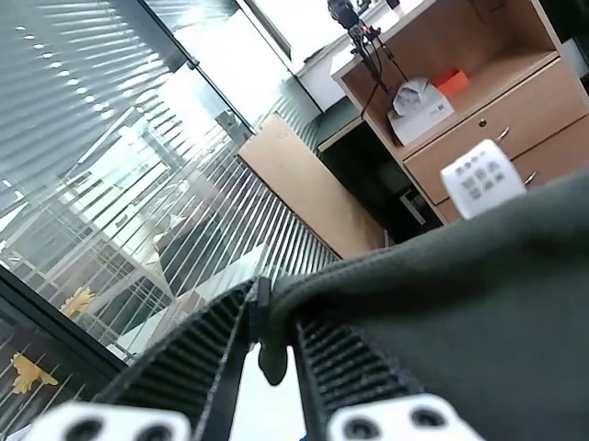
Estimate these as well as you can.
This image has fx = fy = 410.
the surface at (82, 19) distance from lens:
142.1 cm
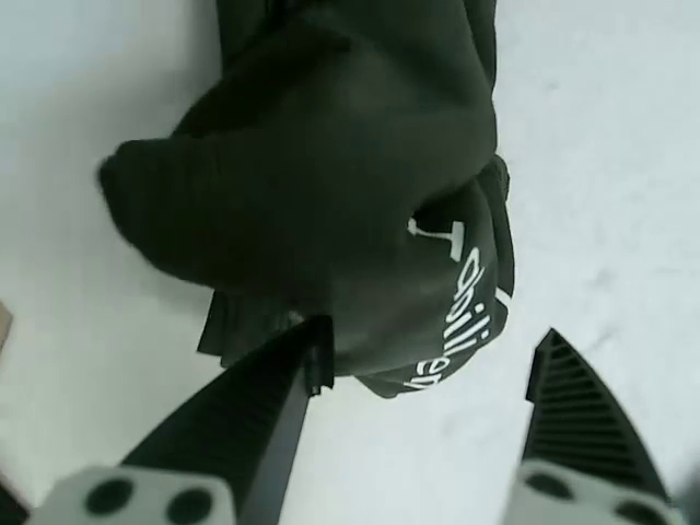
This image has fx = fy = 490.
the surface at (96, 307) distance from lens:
19.9 cm
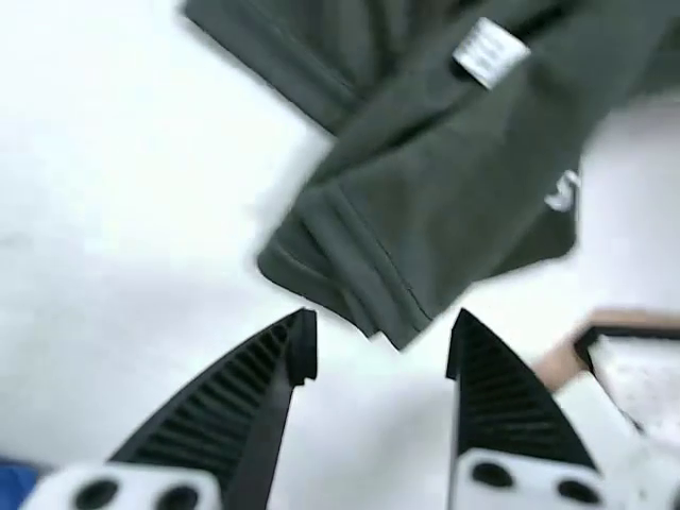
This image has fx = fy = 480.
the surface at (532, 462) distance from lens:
7.7 cm
